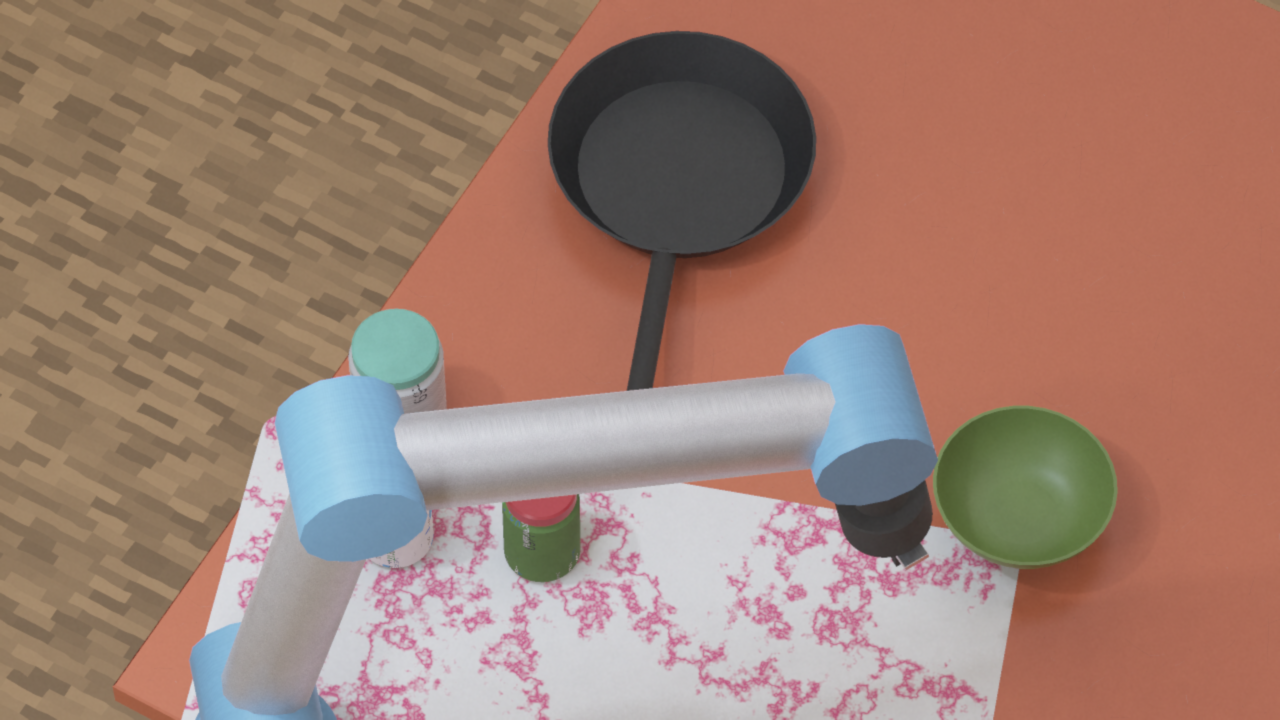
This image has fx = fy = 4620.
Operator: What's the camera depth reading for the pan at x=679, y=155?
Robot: 4.16 metres from the camera.
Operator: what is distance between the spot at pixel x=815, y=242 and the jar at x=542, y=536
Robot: Straight line: 0.43 metres.
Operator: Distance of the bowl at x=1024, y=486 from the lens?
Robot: Roughly 3.98 metres from the viewpoint.
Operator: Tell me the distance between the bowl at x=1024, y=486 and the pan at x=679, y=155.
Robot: I'd say 0.45 metres.
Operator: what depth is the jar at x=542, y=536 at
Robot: 3.86 metres or so.
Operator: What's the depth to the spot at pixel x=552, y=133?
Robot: 4.12 metres from the camera.
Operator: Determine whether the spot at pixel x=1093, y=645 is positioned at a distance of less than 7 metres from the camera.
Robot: yes
